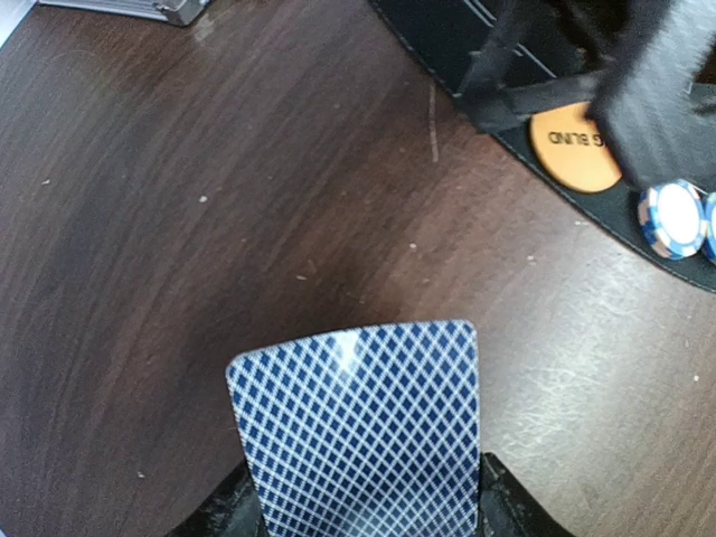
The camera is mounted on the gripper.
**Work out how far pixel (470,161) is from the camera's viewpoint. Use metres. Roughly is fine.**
about 0.15 m

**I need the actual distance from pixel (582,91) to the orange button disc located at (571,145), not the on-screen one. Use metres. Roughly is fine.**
about 0.04 m

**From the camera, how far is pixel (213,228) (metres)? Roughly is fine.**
about 0.15 m

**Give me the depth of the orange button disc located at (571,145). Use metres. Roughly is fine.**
about 0.14 m

